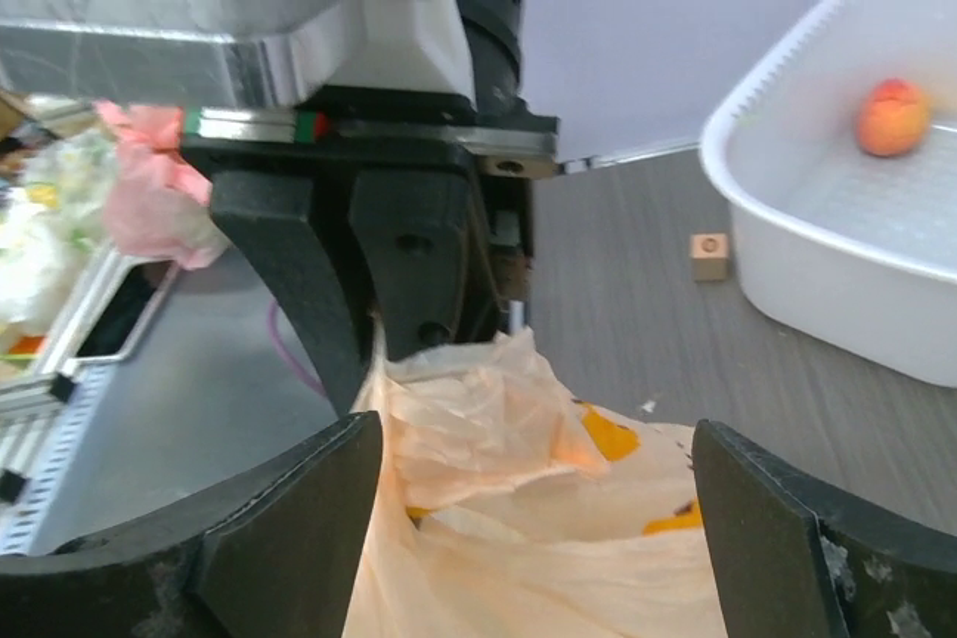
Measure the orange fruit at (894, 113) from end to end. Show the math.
Physical span ≈ 7.0 cm
Edges: (894, 79), (894, 157)
Apparent span = 157 - 79 = 78 px
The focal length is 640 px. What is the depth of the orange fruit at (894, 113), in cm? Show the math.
Depth = focal length × physical span / apparent span = 640 × 7.0 / 78 = 57.4 cm
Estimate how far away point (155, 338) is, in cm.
71.0
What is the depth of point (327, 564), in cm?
11.5
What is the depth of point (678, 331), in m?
0.553
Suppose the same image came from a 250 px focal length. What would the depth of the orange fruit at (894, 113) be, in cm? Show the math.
Depth = focal length × physical span / apparent span = 250 × 7.0 / 78 = 22.4 cm
